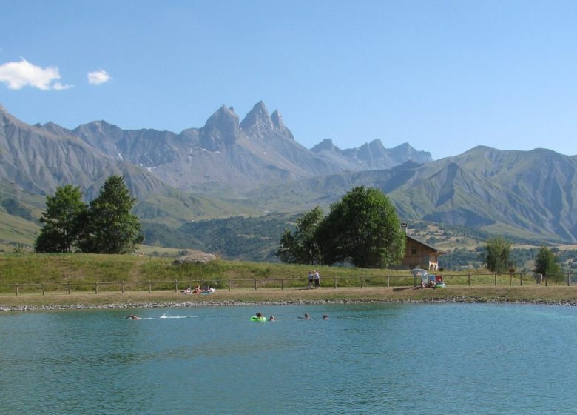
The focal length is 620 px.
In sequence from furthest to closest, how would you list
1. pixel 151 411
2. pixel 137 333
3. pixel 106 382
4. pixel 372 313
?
1. pixel 372 313
2. pixel 137 333
3. pixel 106 382
4. pixel 151 411

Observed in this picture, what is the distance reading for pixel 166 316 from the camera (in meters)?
72.4

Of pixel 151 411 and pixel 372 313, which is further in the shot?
pixel 372 313

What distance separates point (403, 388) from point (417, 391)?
1.09 m

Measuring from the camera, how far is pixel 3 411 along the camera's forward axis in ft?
113

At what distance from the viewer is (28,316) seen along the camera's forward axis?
241 feet

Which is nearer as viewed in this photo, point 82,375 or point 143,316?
point 82,375

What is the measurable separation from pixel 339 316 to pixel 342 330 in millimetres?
9766

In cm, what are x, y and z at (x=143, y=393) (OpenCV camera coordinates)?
(-883, 1130, 3788)

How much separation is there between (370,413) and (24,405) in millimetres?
19656

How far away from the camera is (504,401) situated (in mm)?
34562

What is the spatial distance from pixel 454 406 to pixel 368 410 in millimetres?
4699

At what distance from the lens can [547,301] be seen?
77.9 meters

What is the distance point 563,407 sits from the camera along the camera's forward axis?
33250mm

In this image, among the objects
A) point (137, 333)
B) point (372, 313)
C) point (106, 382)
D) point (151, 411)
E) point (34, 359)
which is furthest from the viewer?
point (372, 313)

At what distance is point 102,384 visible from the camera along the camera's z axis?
1601 inches

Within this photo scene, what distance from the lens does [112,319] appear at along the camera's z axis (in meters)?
70.3

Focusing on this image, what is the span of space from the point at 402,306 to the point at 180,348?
34957 mm

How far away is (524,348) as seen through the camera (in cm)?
4912

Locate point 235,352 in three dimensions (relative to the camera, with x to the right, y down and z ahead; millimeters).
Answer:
(-4261, 11650, 50219)

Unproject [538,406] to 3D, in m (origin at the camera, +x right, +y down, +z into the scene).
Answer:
(13.49, 10.70, 33.59)

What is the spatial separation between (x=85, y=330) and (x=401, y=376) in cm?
3512
